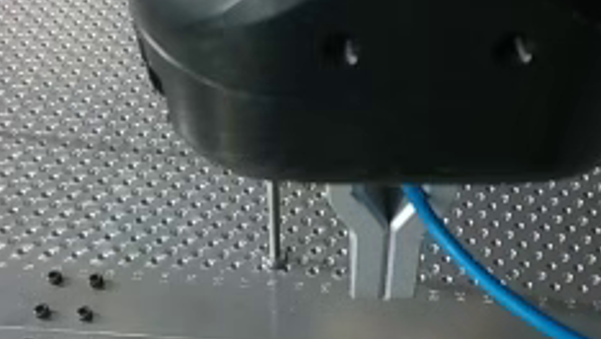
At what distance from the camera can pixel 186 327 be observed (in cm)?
54.4

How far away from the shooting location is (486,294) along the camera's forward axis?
1.863ft

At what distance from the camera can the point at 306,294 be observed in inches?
22.32

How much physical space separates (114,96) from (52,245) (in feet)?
0.601

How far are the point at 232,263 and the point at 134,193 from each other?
11.1 cm

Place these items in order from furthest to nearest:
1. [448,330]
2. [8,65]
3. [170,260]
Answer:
[8,65]
[170,260]
[448,330]

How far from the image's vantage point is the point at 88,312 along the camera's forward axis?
550mm

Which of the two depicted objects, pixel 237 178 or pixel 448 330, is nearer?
pixel 448 330

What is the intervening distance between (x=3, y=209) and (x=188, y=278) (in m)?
0.167

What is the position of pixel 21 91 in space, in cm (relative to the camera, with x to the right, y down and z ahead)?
(-25.5, -7.1, 73.5)

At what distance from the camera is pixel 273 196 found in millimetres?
552

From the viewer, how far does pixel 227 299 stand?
1.845 feet

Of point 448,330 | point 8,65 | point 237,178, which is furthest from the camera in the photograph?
point 8,65

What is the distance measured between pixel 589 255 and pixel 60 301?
398 millimetres

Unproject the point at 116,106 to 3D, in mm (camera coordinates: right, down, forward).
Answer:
(-167, -57, 722)

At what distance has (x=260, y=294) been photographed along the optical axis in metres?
0.567

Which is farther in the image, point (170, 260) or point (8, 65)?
point (8, 65)

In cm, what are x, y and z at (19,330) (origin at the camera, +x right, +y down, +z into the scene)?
(-19.5, 11.2, 54.2)

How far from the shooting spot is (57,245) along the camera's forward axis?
59.9cm

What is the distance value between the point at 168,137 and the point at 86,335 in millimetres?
211

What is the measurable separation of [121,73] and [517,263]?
1.341 ft

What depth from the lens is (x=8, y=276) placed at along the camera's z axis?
0.576 meters
